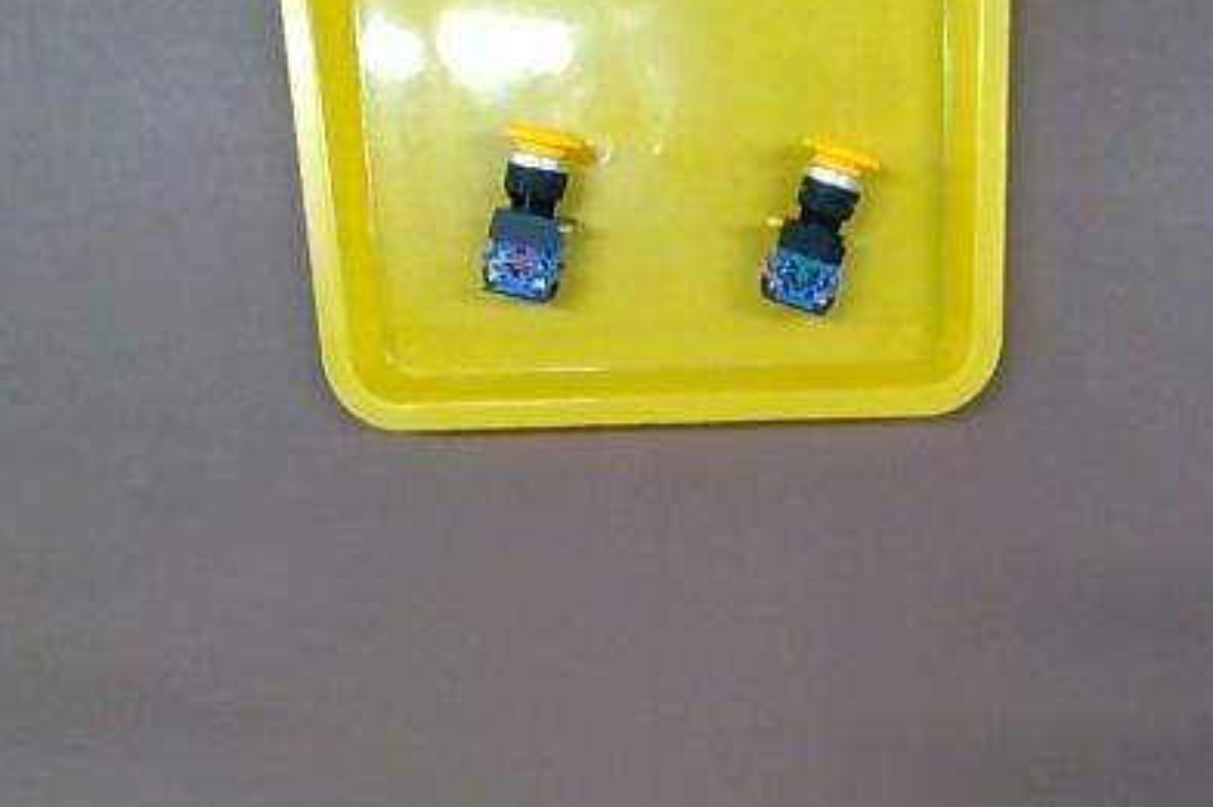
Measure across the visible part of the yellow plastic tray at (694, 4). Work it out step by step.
True size ≈ 33.5 cm
Edge pixels: (298, 132), (1004, 132)
Size in pixels = 1004 − 298 = 706 px
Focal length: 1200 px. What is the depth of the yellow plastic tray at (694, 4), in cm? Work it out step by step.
Depth = focal length × true size / size in pixels = 1200 × 33.5 / 706 = 56.9 cm
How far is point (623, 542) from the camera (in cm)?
63.7
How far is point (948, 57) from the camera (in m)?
0.572
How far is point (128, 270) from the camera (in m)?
0.606
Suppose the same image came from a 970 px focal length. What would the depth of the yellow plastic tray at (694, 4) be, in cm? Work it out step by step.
Depth = focal length × true size / size in pixels = 970 × 33.5 / 706 = 46.0 cm
